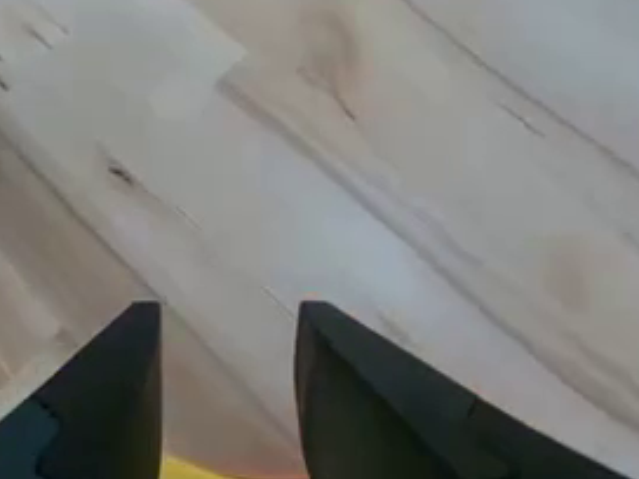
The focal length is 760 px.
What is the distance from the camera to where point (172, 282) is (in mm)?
290

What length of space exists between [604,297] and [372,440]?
8.66 inches

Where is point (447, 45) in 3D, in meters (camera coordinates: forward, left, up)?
(0.309, -0.048, 0.075)

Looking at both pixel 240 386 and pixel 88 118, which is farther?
pixel 88 118

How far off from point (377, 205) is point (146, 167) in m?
0.092

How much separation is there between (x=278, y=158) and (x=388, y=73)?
0.178 feet

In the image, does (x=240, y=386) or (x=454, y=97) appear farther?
(x=454, y=97)

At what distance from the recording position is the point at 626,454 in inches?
10.50

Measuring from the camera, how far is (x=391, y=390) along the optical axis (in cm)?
8.0

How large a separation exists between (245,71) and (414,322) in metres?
0.120

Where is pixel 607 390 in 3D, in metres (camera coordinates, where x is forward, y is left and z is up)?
(0.272, -0.090, -0.049)

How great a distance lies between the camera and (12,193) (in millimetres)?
305

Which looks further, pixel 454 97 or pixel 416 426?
pixel 454 97

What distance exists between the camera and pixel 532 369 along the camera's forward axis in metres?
0.275

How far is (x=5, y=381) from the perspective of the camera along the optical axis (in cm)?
28.3

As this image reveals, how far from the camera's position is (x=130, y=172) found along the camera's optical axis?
0.304m

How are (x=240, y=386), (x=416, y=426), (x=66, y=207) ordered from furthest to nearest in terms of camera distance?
(x=66, y=207), (x=240, y=386), (x=416, y=426)

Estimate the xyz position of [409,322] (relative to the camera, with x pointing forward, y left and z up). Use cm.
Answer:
(28.2, -3.0, -2.9)

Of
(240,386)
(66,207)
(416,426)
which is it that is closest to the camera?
(416,426)

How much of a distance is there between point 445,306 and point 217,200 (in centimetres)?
9.2

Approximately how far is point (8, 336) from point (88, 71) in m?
0.119

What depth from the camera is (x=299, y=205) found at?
0.295 meters

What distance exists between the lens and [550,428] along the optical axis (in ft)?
0.886
